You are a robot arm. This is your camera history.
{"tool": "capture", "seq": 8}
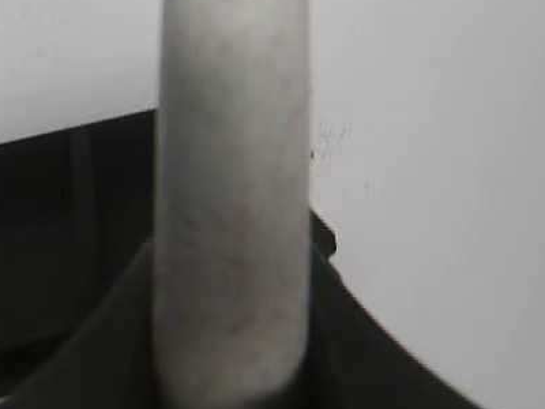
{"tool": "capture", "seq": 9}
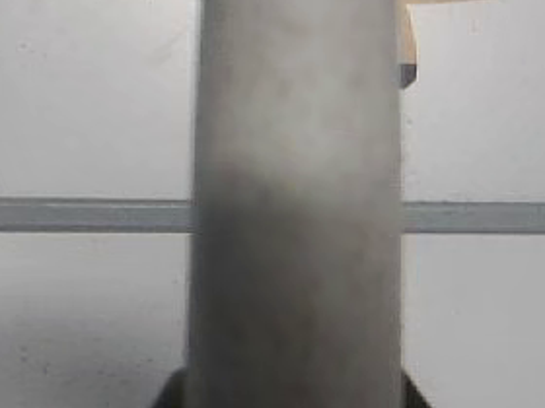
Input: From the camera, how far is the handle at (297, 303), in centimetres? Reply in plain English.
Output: The range from the camera to the handle at (297, 303) is 8.4 cm.
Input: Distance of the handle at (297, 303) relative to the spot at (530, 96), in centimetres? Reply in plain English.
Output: The spot at (530, 96) and the handle at (297, 303) are 19.3 cm apart.
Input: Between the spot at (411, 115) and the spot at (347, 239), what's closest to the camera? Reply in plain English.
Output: The nearer to the camera, of the spot at (411, 115) and the spot at (347, 239), is the spot at (347, 239).
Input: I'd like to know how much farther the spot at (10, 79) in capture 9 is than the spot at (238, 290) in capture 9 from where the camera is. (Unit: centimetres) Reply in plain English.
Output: The spot at (10, 79) in capture 9 sits deeper in the scene than the spot at (238, 290) in capture 9, by 16.8 cm.
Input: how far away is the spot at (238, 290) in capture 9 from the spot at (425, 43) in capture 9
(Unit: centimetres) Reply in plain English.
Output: The direct distance between the spot at (425, 43) in capture 9 and the spot at (238, 290) in capture 9 works out to 18.5 cm.
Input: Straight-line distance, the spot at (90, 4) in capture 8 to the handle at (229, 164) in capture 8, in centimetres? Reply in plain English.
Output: The vector from the spot at (90, 4) in capture 8 to the handle at (229, 164) in capture 8 has a length of 22.8 cm.
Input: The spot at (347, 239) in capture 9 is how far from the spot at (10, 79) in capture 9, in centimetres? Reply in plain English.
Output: The straight-line distance between the spot at (10, 79) in capture 9 and the spot at (347, 239) in capture 9 is 18.8 cm.
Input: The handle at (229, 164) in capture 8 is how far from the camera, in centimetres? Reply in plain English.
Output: Judging by eye, the handle at (229, 164) in capture 8 is 8.4 cm from the camera.
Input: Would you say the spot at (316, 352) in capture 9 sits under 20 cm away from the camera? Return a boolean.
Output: true
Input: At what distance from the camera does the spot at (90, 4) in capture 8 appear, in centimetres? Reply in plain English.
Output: The distance from the camera to the spot at (90, 4) in capture 8 is 28.3 cm.
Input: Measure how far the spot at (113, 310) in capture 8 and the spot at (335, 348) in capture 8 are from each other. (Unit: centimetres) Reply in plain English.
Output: The Euclidean distance from the spot at (113, 310) in capture 8 to the spot at (335, 348) in capture 8 measures 3.2 cm.
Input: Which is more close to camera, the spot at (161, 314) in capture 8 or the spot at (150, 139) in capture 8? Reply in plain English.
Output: Between the spot at (161, 314) in capture 8 and the spot at (150, 139) in capture 8, the one more in the foreground is the spot at (161, 314) in capture 8.
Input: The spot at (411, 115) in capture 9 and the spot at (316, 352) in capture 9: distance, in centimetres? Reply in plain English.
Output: The distance of the spot at (411, 115) in capture 9 from the spot at (316, 352) in capture 9 is about 18.3 cm.
